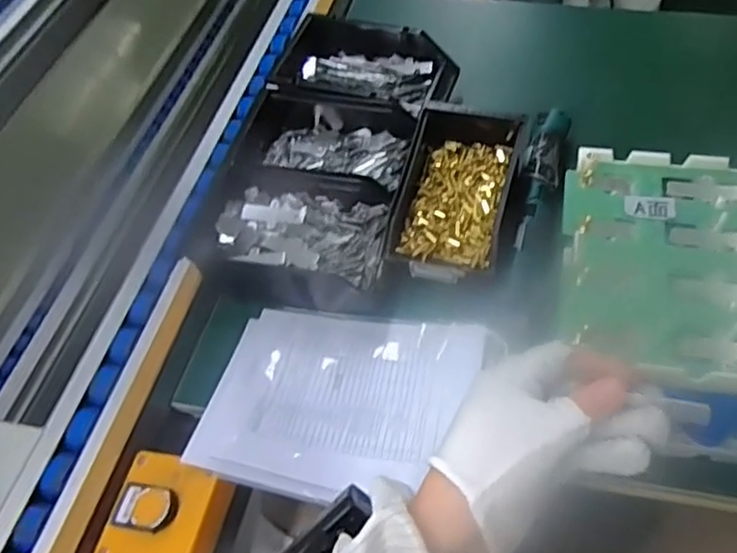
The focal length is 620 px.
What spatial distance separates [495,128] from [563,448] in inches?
15.30

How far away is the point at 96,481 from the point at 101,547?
50 mm

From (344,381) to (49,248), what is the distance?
0.781 m

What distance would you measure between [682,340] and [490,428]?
14.6 centimetres

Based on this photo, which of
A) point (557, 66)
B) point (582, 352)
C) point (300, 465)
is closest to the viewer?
point (582, 352)

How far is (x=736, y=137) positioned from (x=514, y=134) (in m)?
1.433

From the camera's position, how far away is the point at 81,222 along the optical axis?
45.66 inches

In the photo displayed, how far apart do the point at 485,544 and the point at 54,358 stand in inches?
37.62

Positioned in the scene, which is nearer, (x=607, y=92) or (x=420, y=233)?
(x=420, y=233)

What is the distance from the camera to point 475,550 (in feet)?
1.010

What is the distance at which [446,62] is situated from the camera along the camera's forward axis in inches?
26.87

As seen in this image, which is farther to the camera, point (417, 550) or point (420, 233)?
point (420, 233)

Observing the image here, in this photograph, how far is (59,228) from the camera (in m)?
1.138

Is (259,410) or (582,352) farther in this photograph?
(259,410)

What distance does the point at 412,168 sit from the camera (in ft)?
1.898

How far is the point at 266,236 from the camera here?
23.50 inches

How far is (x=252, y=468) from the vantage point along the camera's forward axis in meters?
0.504

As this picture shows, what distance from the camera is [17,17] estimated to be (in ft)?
2.987

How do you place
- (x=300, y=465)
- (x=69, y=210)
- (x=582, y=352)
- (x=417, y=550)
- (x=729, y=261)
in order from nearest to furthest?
(x=417, y=550) → (x=582, y=352) → (x=729, y=261) → (x=300, y=465) → (x=69, y=210)

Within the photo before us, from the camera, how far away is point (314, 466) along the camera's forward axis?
0.507m

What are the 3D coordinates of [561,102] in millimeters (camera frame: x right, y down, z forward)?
(545, -491, 1666)

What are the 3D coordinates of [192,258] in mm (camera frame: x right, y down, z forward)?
(-157, -18, 602)

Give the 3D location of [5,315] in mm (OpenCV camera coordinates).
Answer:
(-551, 57, 1069)
